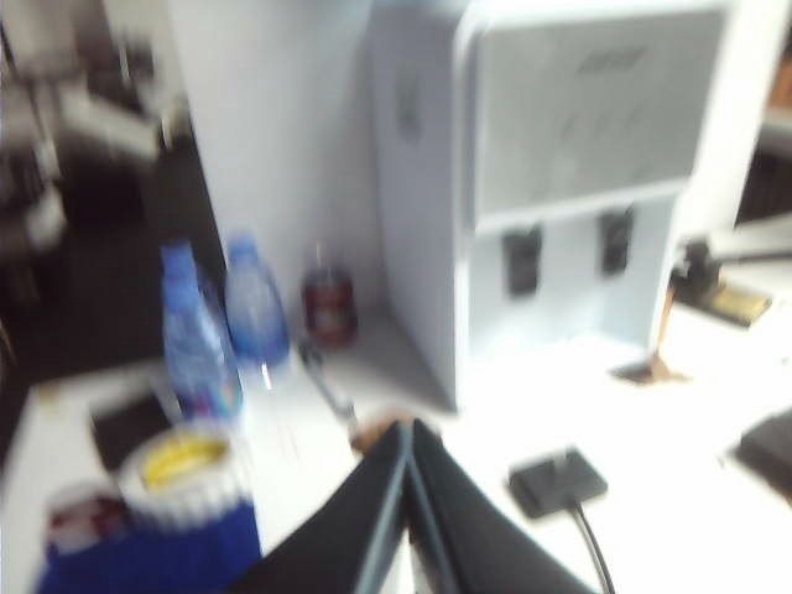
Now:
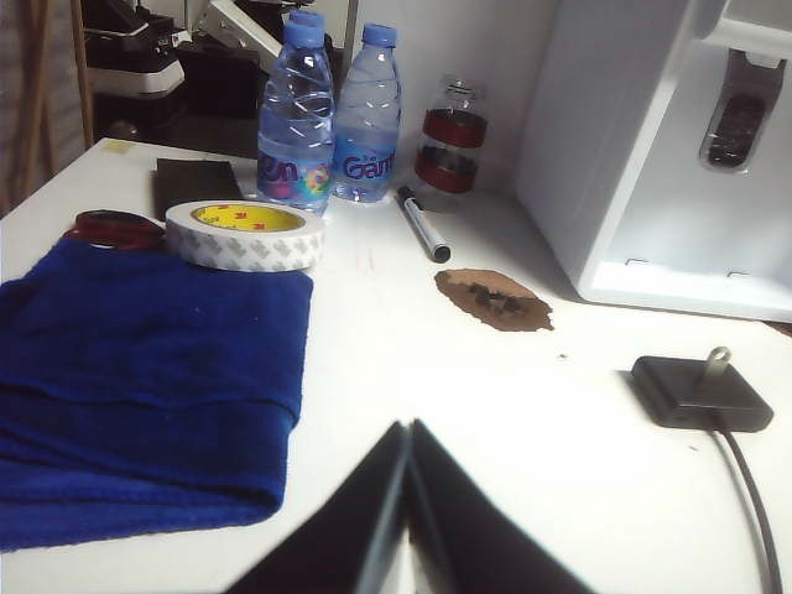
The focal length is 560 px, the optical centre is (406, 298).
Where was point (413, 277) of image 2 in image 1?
[330, 443]
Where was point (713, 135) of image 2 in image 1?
[506, 277]
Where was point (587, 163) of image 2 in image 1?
[430, 310]
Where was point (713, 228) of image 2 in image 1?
[540, 319]
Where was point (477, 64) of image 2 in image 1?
[326, 236]
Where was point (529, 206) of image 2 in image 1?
[406, 330]
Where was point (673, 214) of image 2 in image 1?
[507, 322]
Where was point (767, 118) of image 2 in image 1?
[539, 253]
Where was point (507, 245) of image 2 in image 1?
[399, 375]
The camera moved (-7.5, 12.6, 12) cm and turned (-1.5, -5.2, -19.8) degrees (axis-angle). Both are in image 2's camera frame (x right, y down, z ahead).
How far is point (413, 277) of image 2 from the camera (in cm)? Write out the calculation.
Same point in image 1: (330, 443)
Lens distortion: small
With the camera's turn undone = (330, 443) rotated by (1.5, 5.2, 19.8) degrees = (339, 401)
Parallax in y = 401 − 277 = 124 px
Pixels from centre = 401 − 298 = 103 px
Depth = (focal length × move down − pixels from centre × move ahead) / parallax = (560 × 12.6 − 103 × 12) / 124 = (7056 − 1236) / 124 = 5820 / 124 = 46.9 cm
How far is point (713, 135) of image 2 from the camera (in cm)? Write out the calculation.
Same point in image 1: (506, 277)
Lens distortion: small
With the camera's turn undone = (506, 277) rotated by (1.5, 5.2, 19.8) degrees = (562, 307)
Parallax in y = 307 − 135 = 172 px
Pixels from centre = 307 − 298 = 9 px
Depth = (focal length × move down − pixels from centre × move ahead) / parallax = (560 × 12.6 − 9 × 12) / 172 = (7056 − 108) / 172 = 6948 / 172 = 40.4 cm
